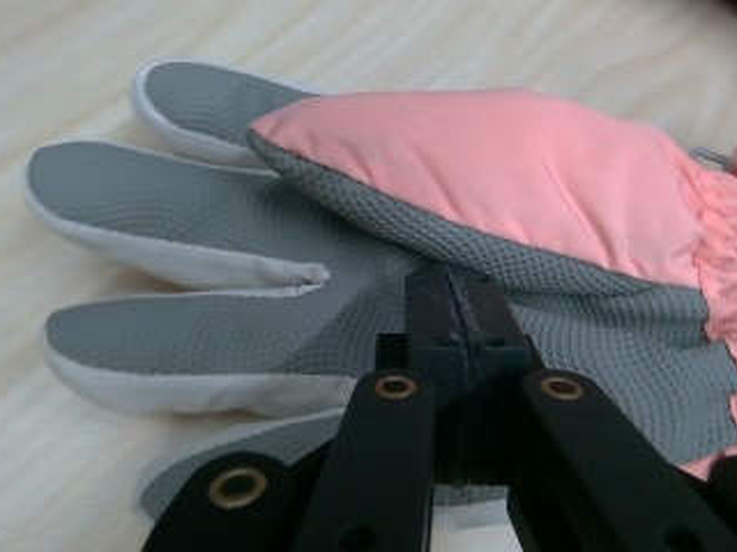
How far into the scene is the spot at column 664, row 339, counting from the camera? 9.3 cm.
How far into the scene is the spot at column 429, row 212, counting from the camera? 9.7 cm.
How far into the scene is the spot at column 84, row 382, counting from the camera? 9.4 cm.
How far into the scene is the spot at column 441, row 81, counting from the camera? 16.8 cm.
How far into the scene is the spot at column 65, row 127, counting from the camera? 15.3 cm.
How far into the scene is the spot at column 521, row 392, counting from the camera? 7.1 cm.
